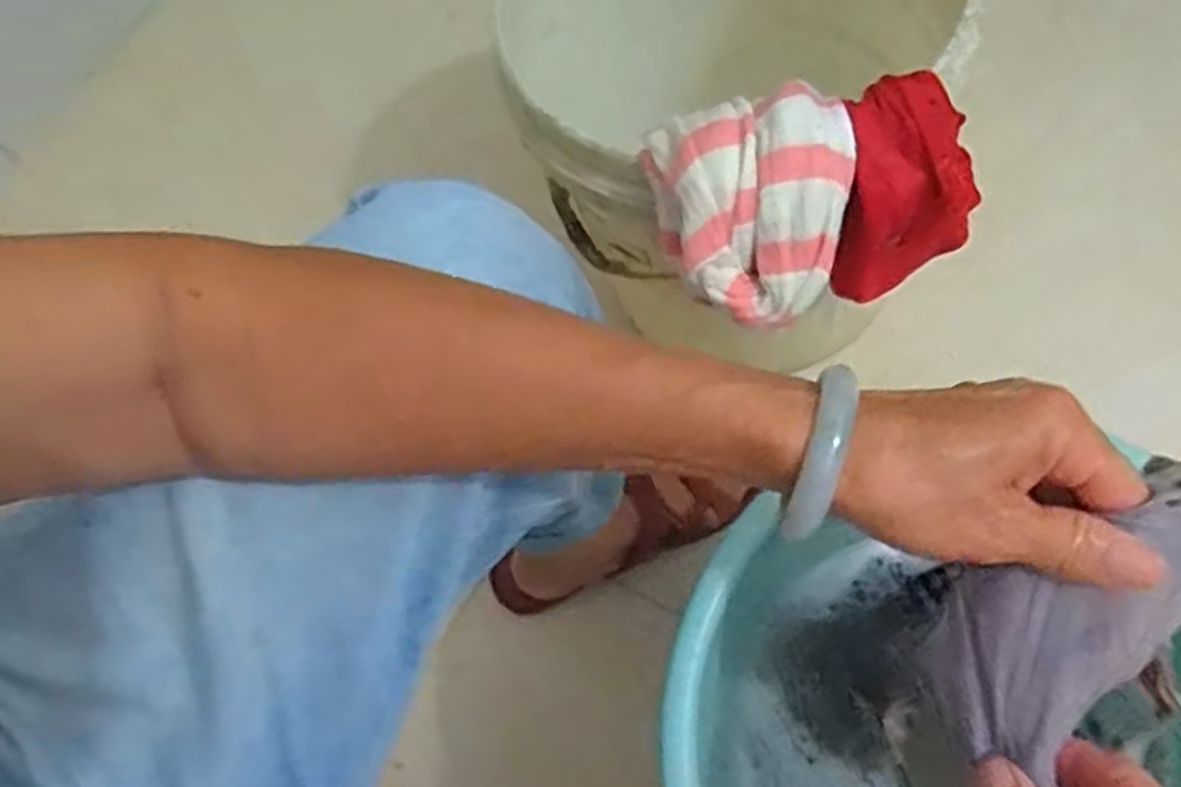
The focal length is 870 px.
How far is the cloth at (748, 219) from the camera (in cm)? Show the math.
Endpoints: (788, 82), (788, 324)
Physical span: about 13.3 cm
Apparent span = 324 - 82 = 242 px
Distance from the camera = focal length * physical span / apparent span = 870 * 13.3 / 242 = 47.8 cm
